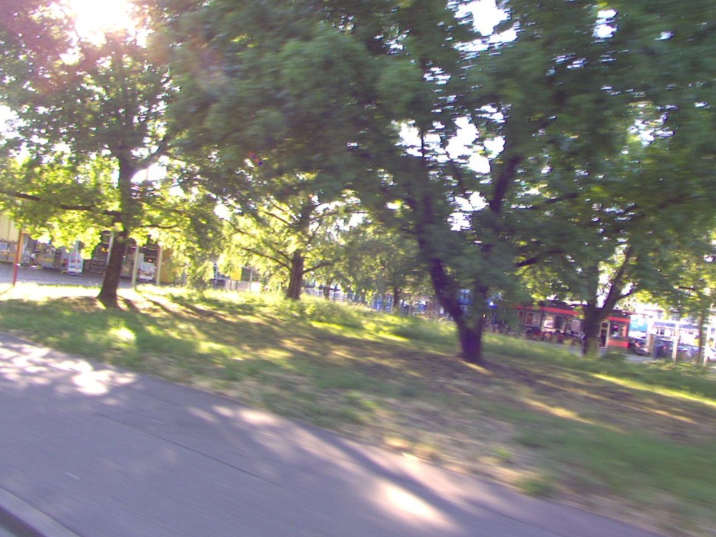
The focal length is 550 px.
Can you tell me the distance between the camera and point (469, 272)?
9.11 m

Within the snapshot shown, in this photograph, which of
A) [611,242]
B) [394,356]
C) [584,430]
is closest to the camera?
[584,430]

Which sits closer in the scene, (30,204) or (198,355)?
(198,355)

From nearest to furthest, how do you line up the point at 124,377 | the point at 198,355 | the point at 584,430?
the point at 584,430, the point at 124,377, the point at 198,355

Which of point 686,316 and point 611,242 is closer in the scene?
point 611,242

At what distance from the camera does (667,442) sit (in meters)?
6.45

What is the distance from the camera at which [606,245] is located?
9.70 m

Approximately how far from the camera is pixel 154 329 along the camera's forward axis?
1219 cm

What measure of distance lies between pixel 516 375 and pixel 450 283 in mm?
2344

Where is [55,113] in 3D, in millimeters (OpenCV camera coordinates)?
(-7043, -3469, 13709)

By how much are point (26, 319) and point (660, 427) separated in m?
11.1

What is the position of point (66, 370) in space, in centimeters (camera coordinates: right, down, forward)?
(-376, 129, 735)

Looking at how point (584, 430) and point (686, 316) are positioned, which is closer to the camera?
point (584, 430)

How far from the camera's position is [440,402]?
7.15 meters

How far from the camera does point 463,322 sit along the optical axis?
11.8 meters

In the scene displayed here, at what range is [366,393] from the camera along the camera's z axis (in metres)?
7.23

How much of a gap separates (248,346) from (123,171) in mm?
9291

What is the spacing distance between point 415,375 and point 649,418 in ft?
12.5

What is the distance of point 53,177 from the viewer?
15.8m

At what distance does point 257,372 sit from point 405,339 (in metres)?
9.35

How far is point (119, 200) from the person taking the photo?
15.3 meters

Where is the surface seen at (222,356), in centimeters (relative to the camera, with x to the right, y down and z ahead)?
(-220, 139, 907)

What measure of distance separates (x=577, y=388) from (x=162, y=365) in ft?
24.3
